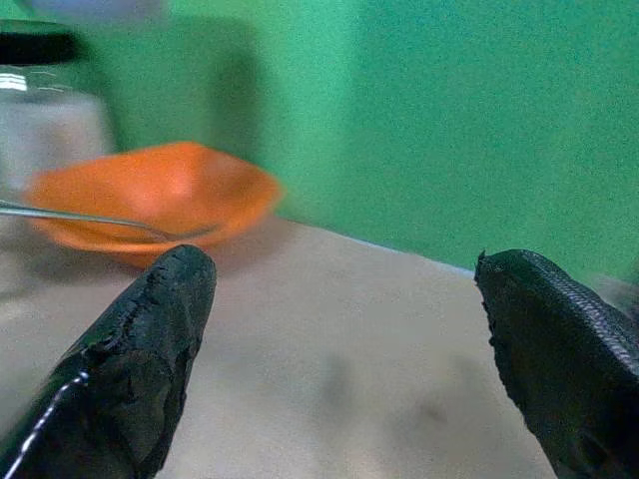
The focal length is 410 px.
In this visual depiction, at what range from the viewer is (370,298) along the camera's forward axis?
1.035ft

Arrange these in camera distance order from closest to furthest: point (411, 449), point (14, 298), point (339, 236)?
1. point (411, 449)
2. point (14, 298)
3. point (339, 236)

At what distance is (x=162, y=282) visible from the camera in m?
0.074

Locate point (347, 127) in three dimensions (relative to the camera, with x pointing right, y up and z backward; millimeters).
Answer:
(22, 88, -327)

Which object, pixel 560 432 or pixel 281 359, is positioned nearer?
pixel 560 432

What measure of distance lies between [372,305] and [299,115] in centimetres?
16.9

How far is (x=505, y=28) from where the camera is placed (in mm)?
251

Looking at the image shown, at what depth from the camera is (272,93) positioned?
344mm

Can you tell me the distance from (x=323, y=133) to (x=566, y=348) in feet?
0.963

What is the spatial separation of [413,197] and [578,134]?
11.8 cm

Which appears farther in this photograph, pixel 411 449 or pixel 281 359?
pixel 281 359

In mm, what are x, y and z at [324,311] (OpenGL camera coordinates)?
(3, -57, -301)

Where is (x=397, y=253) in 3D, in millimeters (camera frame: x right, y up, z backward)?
(70, -17, -368)

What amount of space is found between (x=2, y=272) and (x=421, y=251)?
0.339 metres

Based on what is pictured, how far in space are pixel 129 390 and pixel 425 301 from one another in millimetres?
279

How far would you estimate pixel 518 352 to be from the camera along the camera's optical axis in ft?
0.262

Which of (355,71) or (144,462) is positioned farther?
(355,71)

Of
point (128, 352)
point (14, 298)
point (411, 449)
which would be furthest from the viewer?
point (14, 298)

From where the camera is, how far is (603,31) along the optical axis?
0.757ft

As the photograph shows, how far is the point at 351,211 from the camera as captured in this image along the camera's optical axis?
357mm

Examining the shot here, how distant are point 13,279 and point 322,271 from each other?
242mm

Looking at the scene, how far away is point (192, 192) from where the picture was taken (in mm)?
403

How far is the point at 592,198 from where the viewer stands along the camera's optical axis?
270 mm
